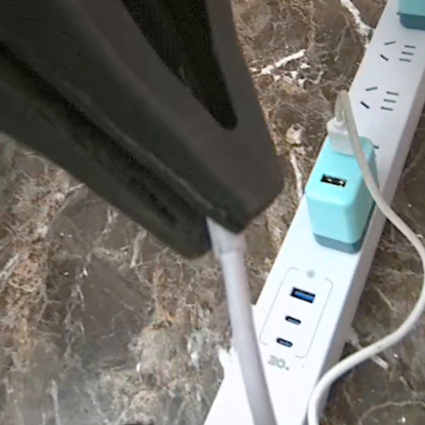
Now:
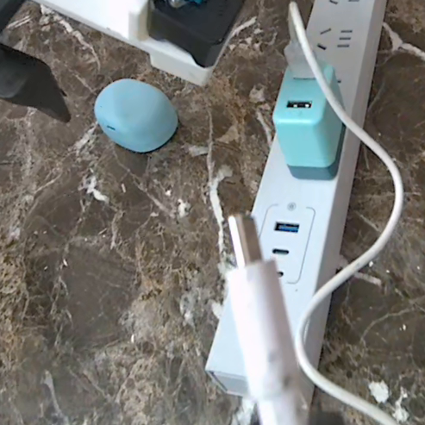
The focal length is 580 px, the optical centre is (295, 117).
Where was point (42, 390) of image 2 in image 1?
[47, 400]
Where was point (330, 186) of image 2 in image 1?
[352, 261]
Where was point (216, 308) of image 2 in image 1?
[222, 355]
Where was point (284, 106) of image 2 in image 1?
[318, 178]
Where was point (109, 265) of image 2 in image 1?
[126, 284]
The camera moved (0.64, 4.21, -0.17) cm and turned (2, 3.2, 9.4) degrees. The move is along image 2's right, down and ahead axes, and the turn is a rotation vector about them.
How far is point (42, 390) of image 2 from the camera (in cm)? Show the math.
In image 1: (47, 400)
Lens distortion: small, but non-square pixels can throw off triangulation
Depth ≈ 30.3 cm
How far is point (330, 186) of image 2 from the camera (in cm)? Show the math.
In image 1: (352, 261)
Lens distortion: small, but non-square pixels can throw off triangulation
Depth ≈ 30.1 cm
